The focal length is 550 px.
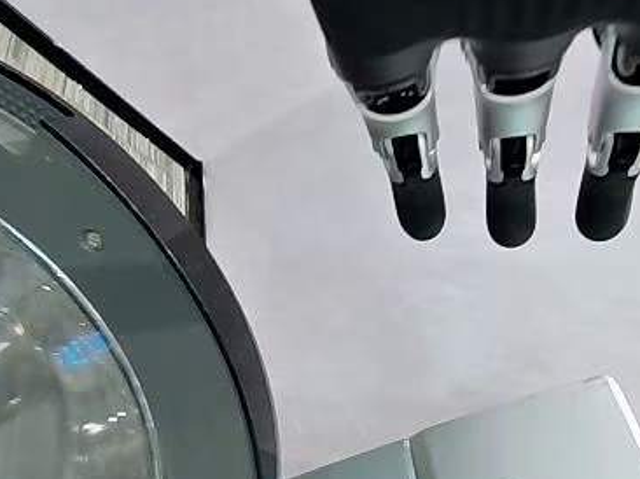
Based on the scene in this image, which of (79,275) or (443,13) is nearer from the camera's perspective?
(443,13)

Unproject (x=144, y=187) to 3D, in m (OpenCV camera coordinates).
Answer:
(-0.069, -0.020, 0.235)

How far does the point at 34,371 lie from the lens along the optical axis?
0.272m

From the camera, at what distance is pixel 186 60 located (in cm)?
107.9

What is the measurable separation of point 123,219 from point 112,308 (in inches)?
1.56

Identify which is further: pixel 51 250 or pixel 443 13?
pixel 51 250

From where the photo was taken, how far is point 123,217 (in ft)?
0.744

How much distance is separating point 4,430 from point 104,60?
0.945m

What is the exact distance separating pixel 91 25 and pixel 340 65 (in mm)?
1108

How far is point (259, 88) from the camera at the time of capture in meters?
1.095

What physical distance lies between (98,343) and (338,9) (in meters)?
0.217

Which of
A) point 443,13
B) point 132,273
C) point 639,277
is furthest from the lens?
point 639,277

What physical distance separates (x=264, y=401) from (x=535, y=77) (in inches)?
6.84

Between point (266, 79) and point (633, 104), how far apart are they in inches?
38.90

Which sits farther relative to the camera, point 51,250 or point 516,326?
point 516,326

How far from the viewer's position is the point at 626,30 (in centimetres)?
13.3

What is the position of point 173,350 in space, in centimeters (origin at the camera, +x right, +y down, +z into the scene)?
(-6.0, 4.7, 23.8)

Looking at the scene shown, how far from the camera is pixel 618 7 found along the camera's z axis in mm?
61

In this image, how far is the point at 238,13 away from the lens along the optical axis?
1.015 meters

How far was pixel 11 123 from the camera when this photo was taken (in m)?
0.224

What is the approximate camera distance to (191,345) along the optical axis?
0.768 feet

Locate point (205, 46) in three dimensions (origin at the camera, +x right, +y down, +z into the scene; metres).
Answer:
(-0.198, -0.344, 1.058)

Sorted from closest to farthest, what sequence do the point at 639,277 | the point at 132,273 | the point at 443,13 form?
the point at 443,13
the point at 132,273
the point at 639,277
